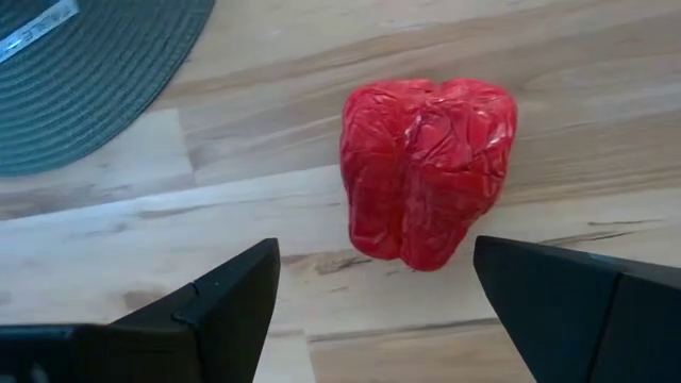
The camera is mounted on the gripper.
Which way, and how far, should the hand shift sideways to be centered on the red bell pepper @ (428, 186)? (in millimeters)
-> right: 15 mm
